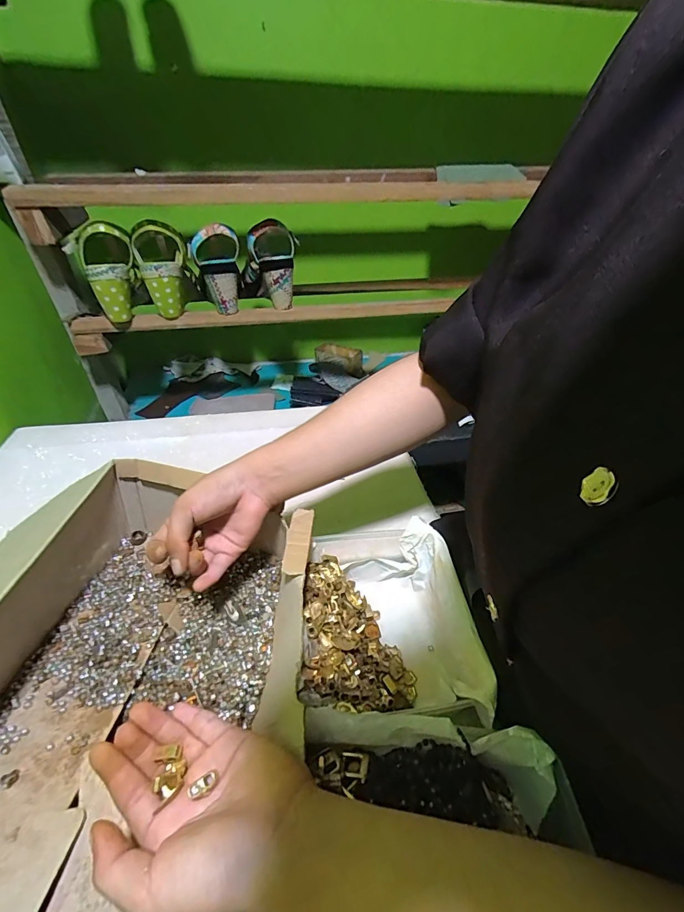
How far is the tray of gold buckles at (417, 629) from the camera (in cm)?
36.1
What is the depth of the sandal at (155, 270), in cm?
64.5
